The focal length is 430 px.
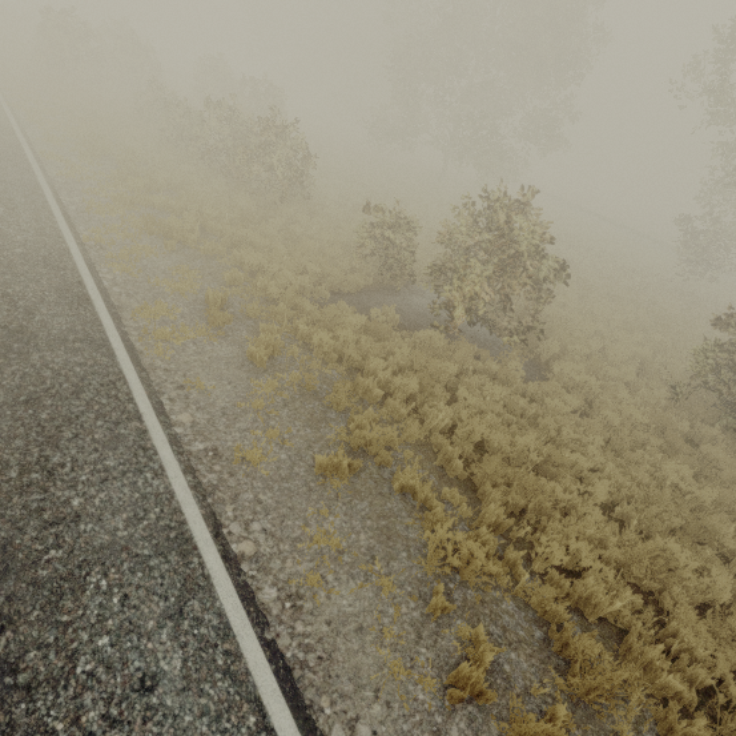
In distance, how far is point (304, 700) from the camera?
3.77 metres

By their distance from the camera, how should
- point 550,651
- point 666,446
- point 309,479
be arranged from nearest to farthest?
1. point 550,651
2. point 309,479
3. point 666,446

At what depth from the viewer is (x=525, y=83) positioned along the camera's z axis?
2774cm

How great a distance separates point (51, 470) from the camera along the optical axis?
4.87m

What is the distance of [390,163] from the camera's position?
110ft

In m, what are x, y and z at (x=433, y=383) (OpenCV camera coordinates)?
(1.29, 0.32, 8.30)

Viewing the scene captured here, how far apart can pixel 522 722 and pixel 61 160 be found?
1831cm

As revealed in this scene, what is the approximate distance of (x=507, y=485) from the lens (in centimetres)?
706

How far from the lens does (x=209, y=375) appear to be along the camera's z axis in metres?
7.30

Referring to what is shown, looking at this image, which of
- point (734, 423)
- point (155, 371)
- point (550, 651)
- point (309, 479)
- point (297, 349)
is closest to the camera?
point (550, 651)

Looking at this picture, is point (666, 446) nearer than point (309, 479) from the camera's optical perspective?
No

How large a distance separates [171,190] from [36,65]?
20.2 metres

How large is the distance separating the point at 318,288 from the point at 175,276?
3.42 meters

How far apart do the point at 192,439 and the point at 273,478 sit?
4.21 feet

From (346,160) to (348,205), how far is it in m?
13.4

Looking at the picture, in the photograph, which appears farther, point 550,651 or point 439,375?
point 439,375

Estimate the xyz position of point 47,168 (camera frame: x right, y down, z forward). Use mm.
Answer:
(-9718, -6037, 13480)

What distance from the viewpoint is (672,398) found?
10997 millimetres

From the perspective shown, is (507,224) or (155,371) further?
(507,224)

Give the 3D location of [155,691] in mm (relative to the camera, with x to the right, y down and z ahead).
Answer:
(-1741, 2654, 3449)

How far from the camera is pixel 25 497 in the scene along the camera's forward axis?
453 centimetres

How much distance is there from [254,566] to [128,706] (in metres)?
1.59
